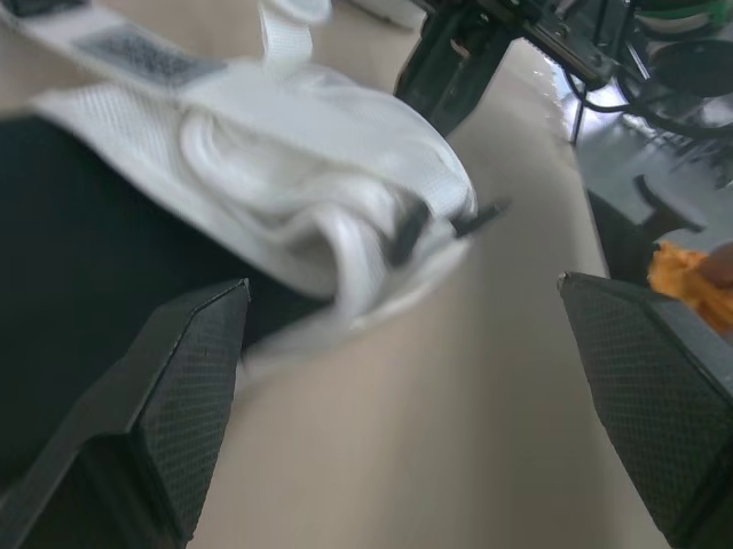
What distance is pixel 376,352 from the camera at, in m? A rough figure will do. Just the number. 0.16
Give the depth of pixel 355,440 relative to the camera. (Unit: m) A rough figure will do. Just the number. 0.14
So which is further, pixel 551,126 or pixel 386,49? pixel 551,126
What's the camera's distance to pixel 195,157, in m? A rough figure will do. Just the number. 0.12
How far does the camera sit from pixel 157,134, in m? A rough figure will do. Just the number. 0.12
